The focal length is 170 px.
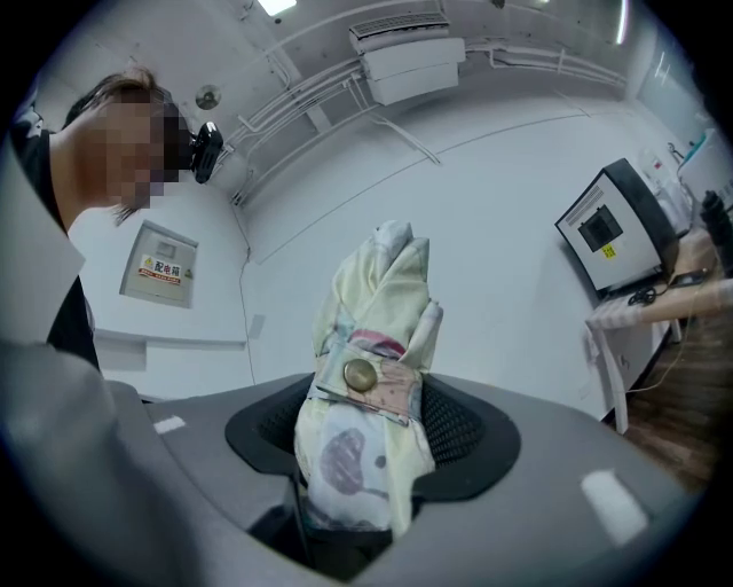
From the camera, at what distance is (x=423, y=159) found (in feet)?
3.478

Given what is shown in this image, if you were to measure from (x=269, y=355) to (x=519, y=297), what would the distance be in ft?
5.195

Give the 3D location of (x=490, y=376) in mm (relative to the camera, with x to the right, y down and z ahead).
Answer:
(567, 404, 659)

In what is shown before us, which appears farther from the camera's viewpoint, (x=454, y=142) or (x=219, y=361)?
(x=454, y=142)

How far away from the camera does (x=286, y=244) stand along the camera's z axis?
50.91 inches

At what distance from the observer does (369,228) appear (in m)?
1.071

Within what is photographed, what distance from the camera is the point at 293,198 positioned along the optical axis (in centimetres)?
139.1

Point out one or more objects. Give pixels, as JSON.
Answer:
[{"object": "strap", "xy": [395, 391]}, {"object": "brassy round snap", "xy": [359, 376]}]

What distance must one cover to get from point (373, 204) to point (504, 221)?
2.680 ft

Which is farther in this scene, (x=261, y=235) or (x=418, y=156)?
(x=261, y=235)

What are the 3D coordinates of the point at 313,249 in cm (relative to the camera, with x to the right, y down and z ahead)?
(-39.7, -28.9, 118.7)

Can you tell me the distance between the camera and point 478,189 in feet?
2.896

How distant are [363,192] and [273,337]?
124.3cm

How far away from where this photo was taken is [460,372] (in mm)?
715

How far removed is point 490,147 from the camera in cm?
90.7

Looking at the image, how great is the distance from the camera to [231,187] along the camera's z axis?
1385 millimetres

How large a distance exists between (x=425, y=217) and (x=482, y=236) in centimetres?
34.6

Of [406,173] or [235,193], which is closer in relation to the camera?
[406,173]
